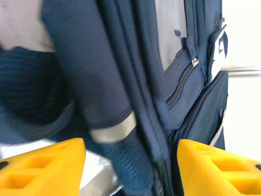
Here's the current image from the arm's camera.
How far to the side of the end effector does the navy shoulder strap at (122, 147) lie? [millimetres] Answer: Left by 6 millimetres.
Along the line the hand is pointing, how far ahead of the fingertips does the navy shoulder strap at (122, 147) lie? [millimetres] Answer: About 11 millimetres.
Up or down in the image to point at the navy shoulder strap at (122, 147)? Answer: Down.
